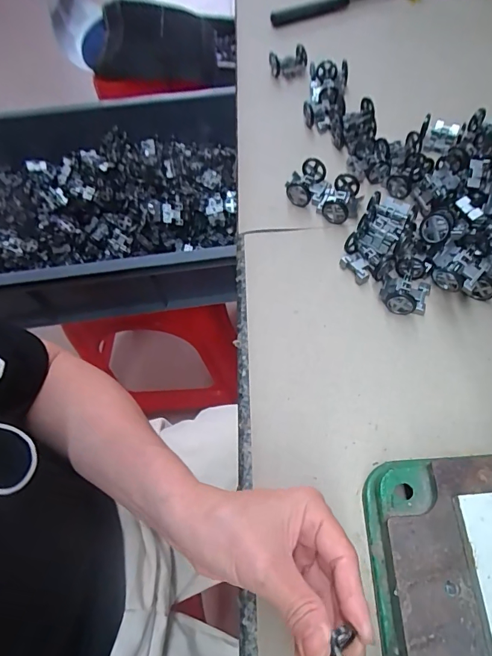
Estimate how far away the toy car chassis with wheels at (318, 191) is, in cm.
43.6
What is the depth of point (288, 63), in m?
0.544
